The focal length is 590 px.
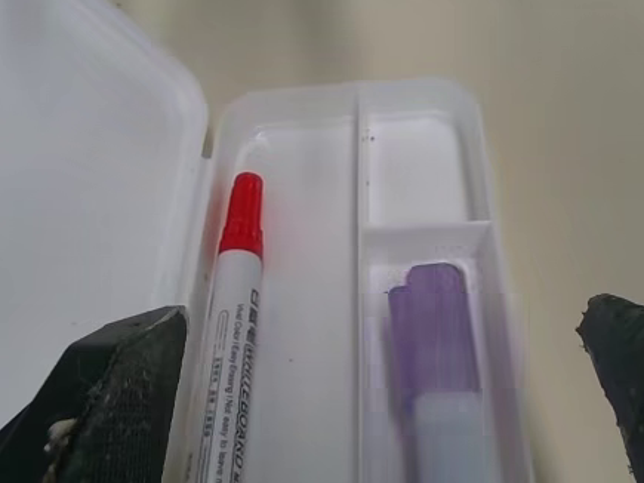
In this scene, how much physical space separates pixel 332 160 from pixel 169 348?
125mm

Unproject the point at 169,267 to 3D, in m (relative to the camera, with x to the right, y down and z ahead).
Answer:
(-0.044, 0.008, 0.173)

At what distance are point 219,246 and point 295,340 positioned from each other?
0.118 feet

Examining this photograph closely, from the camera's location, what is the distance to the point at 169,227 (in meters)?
0.178

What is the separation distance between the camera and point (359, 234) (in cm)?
18.6

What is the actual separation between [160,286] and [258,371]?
0.037m

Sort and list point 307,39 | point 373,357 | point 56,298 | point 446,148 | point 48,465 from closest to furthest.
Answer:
1. point 48,465
2. point 56,298
3. point 373,357
4. point 446,148
5. point 307,39

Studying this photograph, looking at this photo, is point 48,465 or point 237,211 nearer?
point 48,465

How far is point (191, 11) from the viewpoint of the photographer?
0.281 metres

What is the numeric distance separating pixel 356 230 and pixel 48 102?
94 millimetres

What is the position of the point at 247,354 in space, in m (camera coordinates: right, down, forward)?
(-0.020, 0.031, 0.160)

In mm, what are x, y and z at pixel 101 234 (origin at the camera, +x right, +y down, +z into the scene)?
(-59, -2, 158)

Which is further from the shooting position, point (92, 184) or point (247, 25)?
point (247, 25)

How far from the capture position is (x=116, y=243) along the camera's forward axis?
0.528ft

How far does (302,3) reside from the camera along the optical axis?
0.892 ft

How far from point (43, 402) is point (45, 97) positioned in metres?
0.111

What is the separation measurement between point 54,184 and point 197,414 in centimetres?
6.8

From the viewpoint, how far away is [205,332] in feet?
0.551

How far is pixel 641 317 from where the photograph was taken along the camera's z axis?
86mm

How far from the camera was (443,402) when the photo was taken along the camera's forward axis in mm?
148

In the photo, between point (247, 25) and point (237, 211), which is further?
point (247, 25)

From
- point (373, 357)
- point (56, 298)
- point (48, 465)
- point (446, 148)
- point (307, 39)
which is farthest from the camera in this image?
point (307, 39)

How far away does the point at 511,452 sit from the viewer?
146mm
